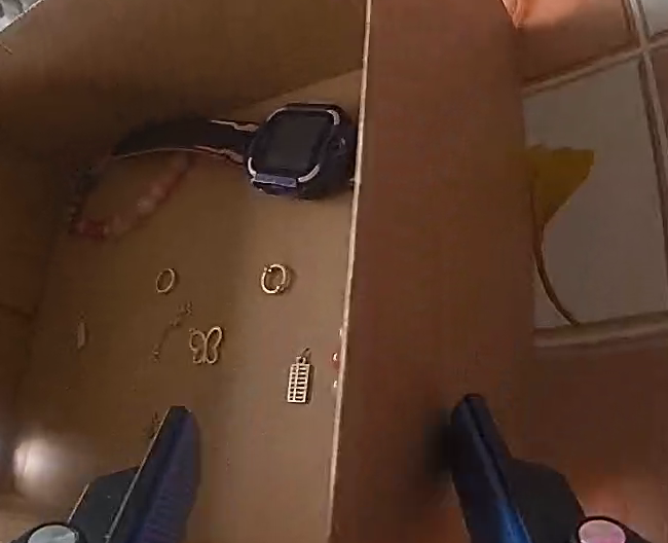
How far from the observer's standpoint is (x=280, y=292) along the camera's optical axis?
0.256 meters

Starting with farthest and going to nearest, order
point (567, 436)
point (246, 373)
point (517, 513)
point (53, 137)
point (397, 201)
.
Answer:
point (53, 137), point (246, 373), point (567, 436), point (397, 201), point (517, 513)

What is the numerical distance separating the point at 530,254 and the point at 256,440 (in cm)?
12.5

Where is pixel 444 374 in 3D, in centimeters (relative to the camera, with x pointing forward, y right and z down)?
(13.0, 2.3, 2.2)

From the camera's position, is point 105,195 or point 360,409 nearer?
point 360,409

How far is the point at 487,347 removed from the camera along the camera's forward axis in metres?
0.152

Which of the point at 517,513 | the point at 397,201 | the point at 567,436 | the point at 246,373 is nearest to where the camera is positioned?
the point at 517,513

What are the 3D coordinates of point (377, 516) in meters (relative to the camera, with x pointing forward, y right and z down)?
(0.101, 0.008, 0.042)

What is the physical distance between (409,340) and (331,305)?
12.4 centimetres

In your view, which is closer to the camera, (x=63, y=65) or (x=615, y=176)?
(x=615, y=176)

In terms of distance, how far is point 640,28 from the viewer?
0.201 metres

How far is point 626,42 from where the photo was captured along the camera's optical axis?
0.203 meters

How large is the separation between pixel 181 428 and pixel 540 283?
132 millimetres

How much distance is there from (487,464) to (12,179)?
1.111 feet

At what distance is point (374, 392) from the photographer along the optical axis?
0.105m

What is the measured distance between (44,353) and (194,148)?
0.148 metres

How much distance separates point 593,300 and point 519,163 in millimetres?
52

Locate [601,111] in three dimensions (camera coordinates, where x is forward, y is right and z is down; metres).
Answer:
(0.203, 0.094, -0.056)

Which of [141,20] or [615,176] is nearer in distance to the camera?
[615,176]

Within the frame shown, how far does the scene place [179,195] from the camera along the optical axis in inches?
12.24

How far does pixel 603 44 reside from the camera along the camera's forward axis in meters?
0.210

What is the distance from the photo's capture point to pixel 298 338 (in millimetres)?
245

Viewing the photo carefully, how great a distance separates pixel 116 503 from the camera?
8.7 cm
